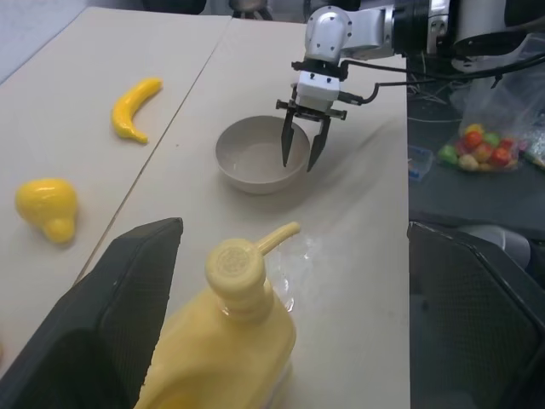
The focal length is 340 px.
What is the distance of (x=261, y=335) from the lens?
0.185m

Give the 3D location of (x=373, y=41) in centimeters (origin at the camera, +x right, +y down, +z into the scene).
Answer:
(11.2, -18.3, 36.9)

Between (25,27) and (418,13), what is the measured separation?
757 mm

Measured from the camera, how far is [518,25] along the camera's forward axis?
11.69 inches

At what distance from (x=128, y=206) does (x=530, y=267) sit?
0.524 meters

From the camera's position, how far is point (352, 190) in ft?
1.540

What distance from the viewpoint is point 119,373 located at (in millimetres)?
63

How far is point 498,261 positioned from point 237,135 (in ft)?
1.437

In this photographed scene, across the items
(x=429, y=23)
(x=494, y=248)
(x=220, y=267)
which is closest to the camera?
(x=494, y=248)

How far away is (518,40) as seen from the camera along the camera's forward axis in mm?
310

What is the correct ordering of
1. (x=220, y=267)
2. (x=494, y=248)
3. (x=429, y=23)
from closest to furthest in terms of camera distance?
(x=494, y=248)
(x=220, y=267)
(x=429, y=23)

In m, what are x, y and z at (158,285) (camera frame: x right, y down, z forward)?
(-0.027, 0.019, 0.080)

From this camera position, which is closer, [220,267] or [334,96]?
[220,267]

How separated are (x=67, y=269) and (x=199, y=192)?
186 mm

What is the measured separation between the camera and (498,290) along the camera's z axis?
0.065 m

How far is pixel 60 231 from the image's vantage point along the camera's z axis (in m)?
0.401

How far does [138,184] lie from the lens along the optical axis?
0.483 m

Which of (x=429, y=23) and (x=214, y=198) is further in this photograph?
(x=214, y=198)

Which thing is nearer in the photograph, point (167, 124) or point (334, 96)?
point (334, 96)

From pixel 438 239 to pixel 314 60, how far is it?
1.115ft

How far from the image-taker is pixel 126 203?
1.514 ft

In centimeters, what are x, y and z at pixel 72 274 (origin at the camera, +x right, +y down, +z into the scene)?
(-23.4, 8.1, 38.9)
